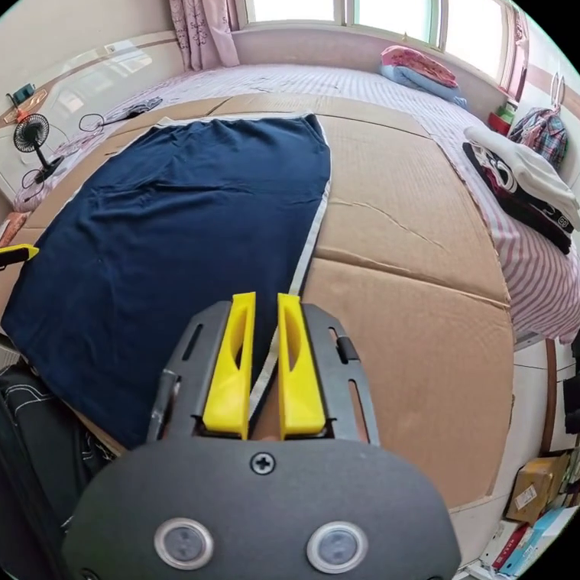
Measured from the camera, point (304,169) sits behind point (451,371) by 165 mm.
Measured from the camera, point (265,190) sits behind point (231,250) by 65 mm.
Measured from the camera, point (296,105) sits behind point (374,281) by 383 mm.
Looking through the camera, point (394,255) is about 311 mm away.
